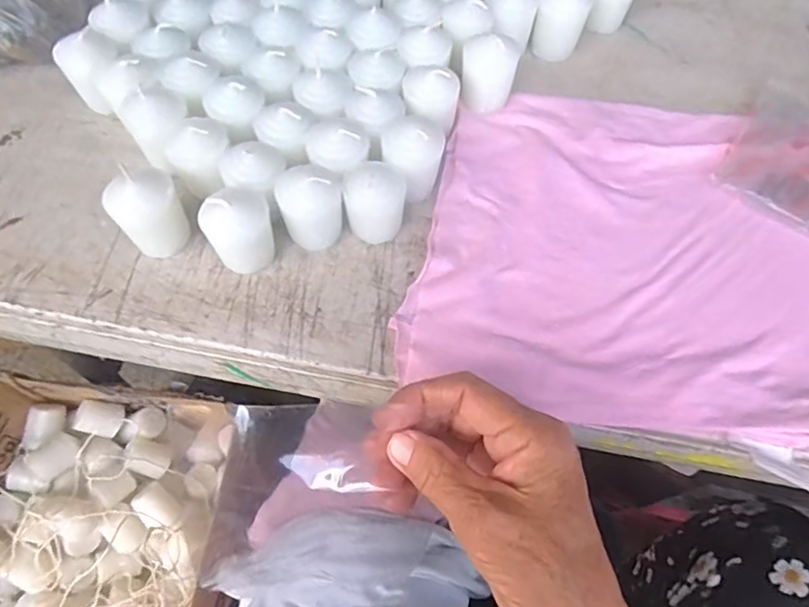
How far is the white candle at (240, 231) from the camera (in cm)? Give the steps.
Edges: (238, 188), (238, 274)
True span ≈ 5.0 cm
Span in pixels = 274 - 188 = 86 px
Focal length ≈ 540 px
Distance = focal length * true span / span in pixels = 540 * 5.0 / 86 = 31.4 cm
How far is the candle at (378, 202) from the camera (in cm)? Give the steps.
Edges: (374, 160), (374, 244)
True span ≈ 5.1 cm
Span in pixels = 244 - 160 = 84 px
Distance = focal length * true span / span in pixels = 540 * 5.1 / 84 = 32.8 cm
